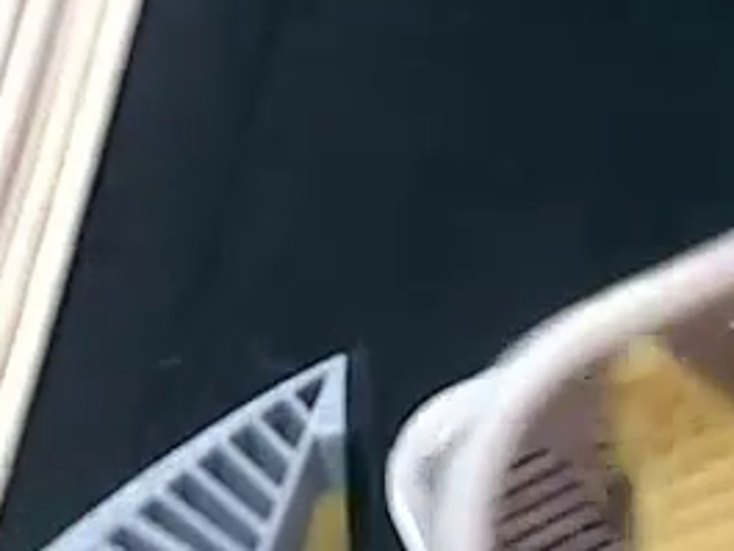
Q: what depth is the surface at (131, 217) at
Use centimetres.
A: 23.5
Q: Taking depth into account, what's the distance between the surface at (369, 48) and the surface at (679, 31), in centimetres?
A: 6.0
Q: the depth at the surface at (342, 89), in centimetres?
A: 23.7
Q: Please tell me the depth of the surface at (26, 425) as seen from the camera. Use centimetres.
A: 23.1
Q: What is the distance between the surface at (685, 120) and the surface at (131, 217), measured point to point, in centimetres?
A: 10.7
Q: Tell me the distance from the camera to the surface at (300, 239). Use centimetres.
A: 23.5
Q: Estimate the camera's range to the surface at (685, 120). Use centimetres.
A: 23.9
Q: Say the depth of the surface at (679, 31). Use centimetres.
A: 24.0
